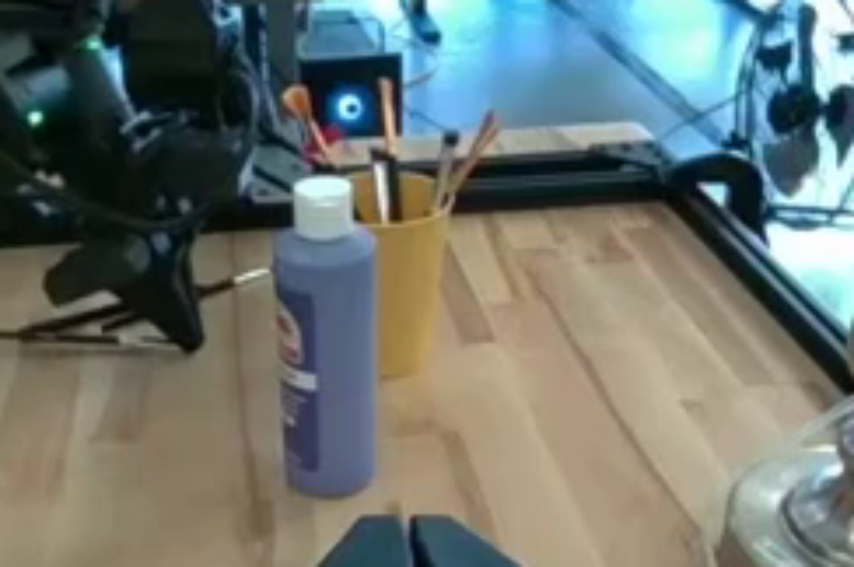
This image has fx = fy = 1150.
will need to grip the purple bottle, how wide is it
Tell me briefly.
About 2 inches across.
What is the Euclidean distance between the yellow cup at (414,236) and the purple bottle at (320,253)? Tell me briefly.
Around 5 inches, point to point.
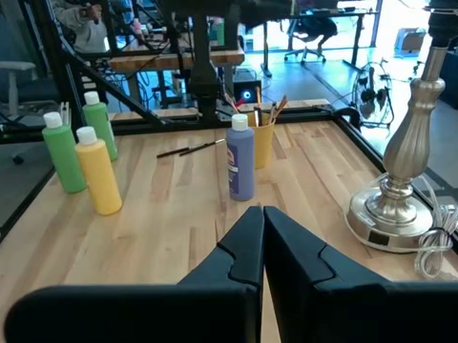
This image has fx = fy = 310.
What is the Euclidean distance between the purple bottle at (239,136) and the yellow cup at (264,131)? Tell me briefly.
Around 5 inches, point to point.
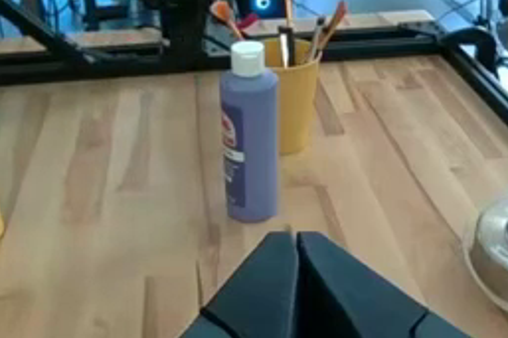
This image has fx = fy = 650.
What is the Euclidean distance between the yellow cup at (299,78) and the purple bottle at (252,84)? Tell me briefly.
Around 5 inches, point to point.
